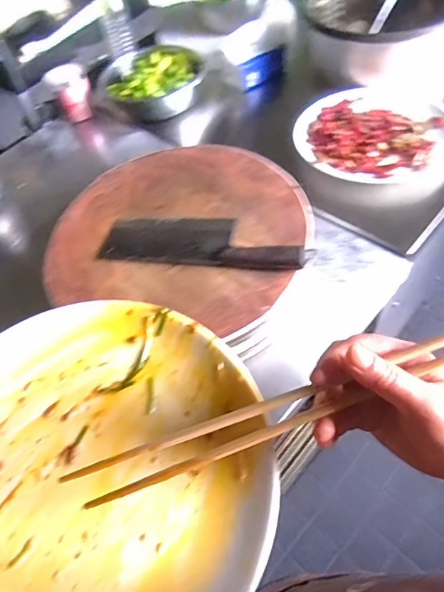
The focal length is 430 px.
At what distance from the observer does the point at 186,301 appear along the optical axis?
2.018ft

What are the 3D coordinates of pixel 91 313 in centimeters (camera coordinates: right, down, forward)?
(-12.5, 1.7, 41.3)

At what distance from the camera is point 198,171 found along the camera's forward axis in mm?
770

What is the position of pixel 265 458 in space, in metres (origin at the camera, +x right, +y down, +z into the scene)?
(0.033, 0.125, 0.332)

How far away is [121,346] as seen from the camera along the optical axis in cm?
40.3

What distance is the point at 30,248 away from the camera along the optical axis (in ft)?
3.283

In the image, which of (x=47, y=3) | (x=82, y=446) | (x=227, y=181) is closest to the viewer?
(x=82, y=446)

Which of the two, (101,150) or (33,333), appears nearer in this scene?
(33,333)

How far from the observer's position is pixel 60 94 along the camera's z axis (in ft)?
3.422

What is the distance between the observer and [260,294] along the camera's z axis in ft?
1.971

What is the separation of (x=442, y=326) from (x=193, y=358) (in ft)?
4.449

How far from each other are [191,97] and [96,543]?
963 millimetres

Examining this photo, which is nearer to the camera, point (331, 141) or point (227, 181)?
point (227, 181)

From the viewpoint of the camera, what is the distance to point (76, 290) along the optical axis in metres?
0.649

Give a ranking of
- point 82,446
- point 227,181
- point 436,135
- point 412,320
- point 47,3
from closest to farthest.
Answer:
1. point 82,446
2. point 227,181
3. point 436,135
4. point 47,3
5. point 412,320

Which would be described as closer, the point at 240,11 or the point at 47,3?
the point at 240,11

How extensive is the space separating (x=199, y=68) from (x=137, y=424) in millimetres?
938

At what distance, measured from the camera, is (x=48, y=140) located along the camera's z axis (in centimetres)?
115.8

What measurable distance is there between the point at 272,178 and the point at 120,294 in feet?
1.053

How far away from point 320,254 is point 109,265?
0.350 metres

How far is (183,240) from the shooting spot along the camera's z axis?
67.7cm

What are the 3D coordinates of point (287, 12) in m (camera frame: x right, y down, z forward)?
(0.182, -0.782, 1.194)

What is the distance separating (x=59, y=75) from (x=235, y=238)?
2.293ft
